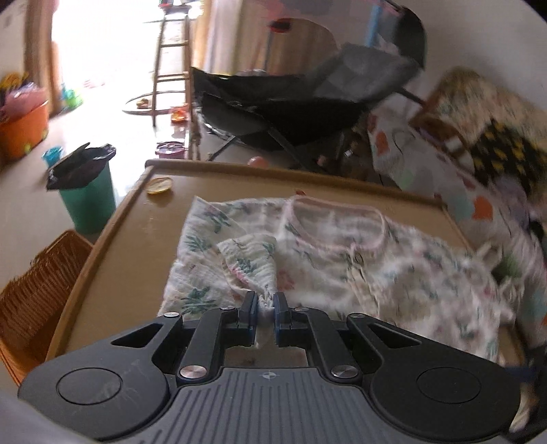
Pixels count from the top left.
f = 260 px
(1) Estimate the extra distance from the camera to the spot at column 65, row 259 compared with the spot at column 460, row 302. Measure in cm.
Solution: 32.6 cm
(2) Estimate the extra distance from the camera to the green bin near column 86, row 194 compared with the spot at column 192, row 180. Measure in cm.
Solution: 36.6 cm
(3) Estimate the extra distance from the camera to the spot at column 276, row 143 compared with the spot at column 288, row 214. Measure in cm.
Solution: 47.8 cm
